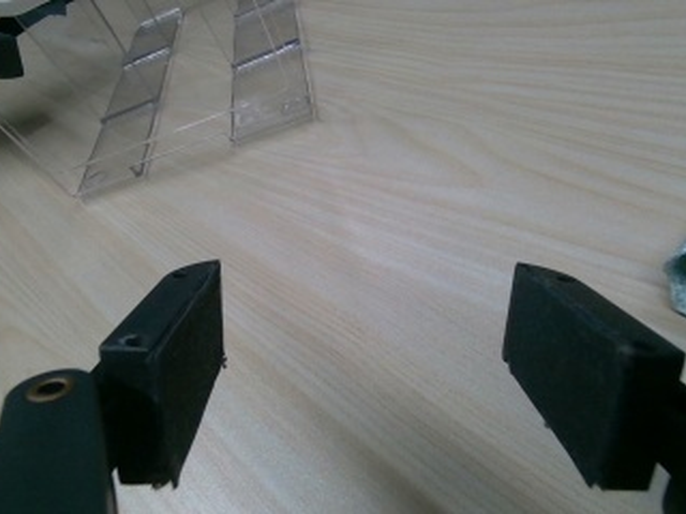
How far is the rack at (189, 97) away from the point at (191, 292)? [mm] About 256 mm.
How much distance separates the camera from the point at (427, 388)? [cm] About 13.8 cm.
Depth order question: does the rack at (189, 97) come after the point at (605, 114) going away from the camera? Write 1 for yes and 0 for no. 1
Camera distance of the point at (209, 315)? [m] About 0.088 m.
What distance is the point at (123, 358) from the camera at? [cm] About 6.3 cm.
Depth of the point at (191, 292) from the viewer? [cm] About 8.2 cm.
